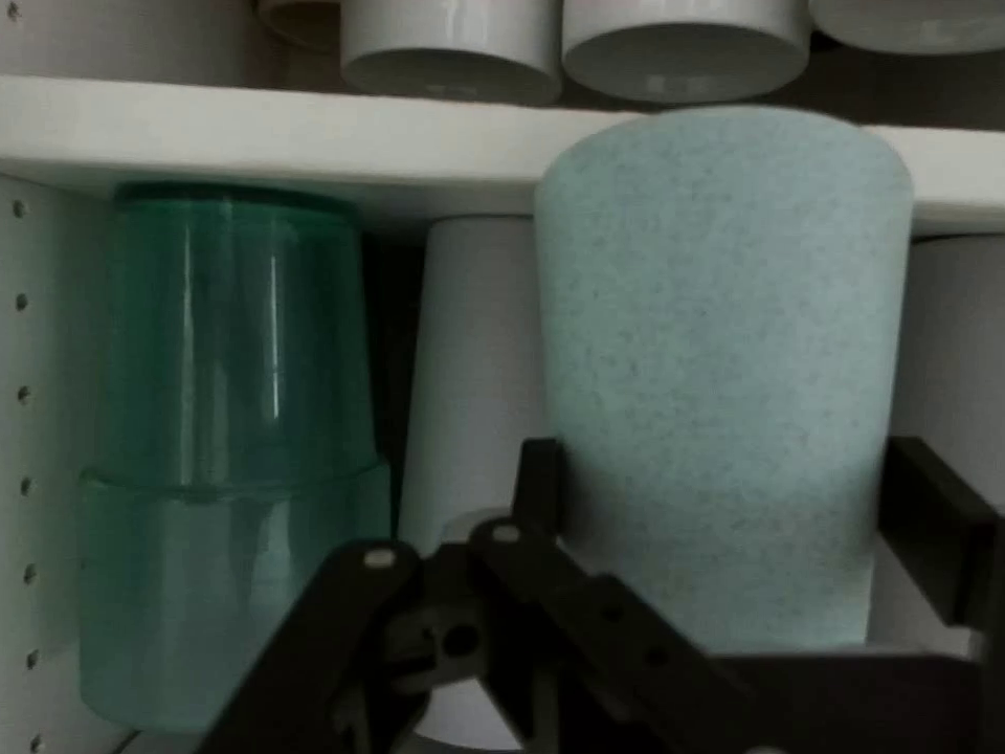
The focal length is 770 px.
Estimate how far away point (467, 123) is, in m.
0.181
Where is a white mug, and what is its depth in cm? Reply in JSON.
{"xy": [651, 50], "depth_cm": 31.4}
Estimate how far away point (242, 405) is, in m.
0.207
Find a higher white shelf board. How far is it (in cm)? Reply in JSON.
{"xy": [428, 160], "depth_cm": 18.1}
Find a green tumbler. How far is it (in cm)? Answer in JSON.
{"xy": [237, 474], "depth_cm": 20.5}
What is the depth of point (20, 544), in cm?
21.5
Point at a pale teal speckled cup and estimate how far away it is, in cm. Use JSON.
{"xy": [726, 211], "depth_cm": 13.0}
